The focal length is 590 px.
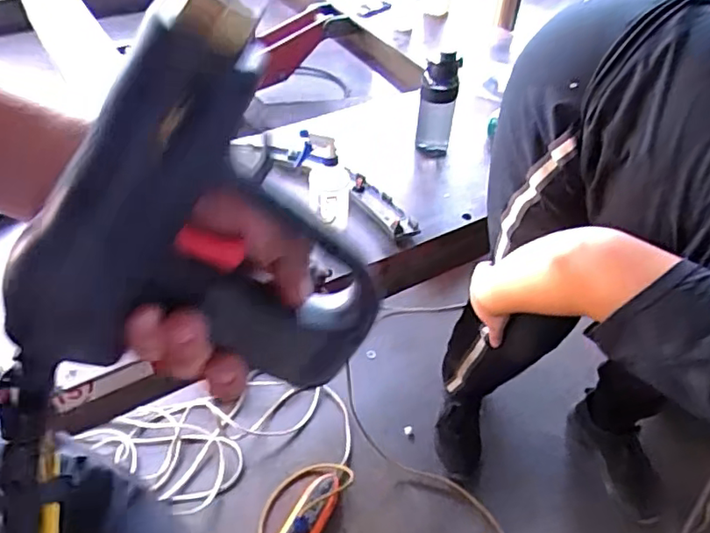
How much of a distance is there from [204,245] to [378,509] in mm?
1174

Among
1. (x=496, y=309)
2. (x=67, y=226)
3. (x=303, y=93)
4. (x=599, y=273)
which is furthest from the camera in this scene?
(x=303, y=93)

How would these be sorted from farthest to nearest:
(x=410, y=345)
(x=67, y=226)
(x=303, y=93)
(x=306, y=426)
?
(x=303, y=93)
(x=410, y=345)
(x=306, y=426)
(x=67, y=226)

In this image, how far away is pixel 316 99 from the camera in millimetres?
2655

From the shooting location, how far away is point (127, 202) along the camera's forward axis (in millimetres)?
250

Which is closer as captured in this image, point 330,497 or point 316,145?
point 316,145

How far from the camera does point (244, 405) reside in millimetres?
1418

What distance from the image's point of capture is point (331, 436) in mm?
1428

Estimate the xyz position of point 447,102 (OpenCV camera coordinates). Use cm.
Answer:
(19.7, -34.9, 125.1)

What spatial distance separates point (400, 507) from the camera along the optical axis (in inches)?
51.30

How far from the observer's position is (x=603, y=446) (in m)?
1.348

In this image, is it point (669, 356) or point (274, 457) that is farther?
point (274, 457)

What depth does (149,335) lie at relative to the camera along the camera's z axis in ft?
0.876

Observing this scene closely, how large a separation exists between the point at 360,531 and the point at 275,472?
236 mm

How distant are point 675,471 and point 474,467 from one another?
426mm

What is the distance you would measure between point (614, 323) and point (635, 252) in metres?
0.094

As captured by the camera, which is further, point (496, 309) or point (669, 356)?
point (496, 309)

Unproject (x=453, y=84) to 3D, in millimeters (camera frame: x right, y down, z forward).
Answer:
(207, -381, 1233)

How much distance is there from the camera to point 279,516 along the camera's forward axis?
1262 mm

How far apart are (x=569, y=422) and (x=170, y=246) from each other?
1.391 m

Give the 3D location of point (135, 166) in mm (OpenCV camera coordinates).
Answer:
(-91, -42, 244)

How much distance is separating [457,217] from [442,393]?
515mm

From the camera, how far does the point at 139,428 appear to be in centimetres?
138.9
